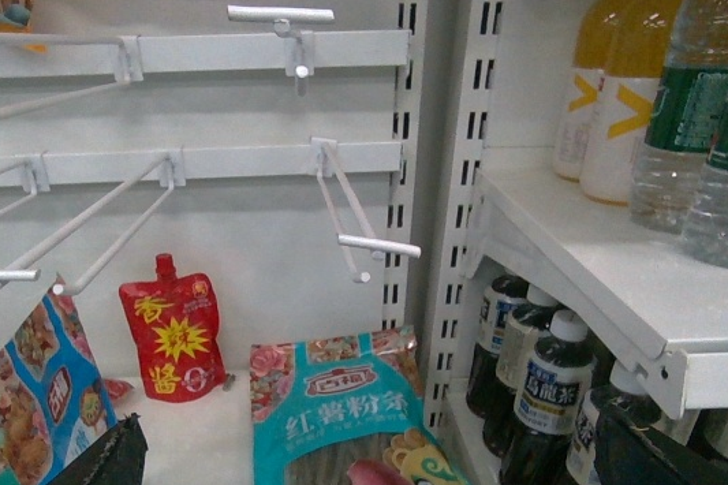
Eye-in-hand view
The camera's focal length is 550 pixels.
If the red pouch were knocked straight sideways toward the farther of the photo's left and right edges, which edge would it head for, right or left?
Right
Hooking the red pouch and towing it leftward across the picture would take it which way, away from the centre or toward the centre?
Away from the centre
